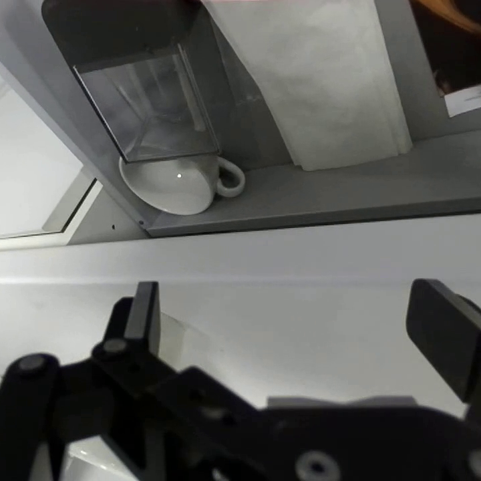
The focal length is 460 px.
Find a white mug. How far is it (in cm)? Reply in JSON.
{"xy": [176, 184], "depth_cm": 47.3}
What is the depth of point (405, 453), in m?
0.074
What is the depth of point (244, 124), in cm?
41.8
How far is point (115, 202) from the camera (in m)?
0.486
